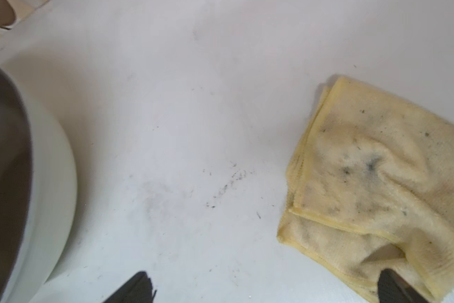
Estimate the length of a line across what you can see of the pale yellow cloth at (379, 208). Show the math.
True size ≈ 15.9 cm
Endpoints: (342, 280), (430, 112)
Size in the image = sqrt((430 - 342)^2 + (280 - 112)^2) = 190 px
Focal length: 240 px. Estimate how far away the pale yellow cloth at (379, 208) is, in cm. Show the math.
Depth = focal length * true size / size in the image = 240 * 15.9 / 190 = 20.1 cm
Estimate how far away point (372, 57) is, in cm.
23.7
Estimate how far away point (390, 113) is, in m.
0.22
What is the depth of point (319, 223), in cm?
21.2
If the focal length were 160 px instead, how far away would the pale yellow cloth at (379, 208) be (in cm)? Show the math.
Depth = focal length * true size / size in the image = 160 * 15.9 / 190 = 13.4 cm
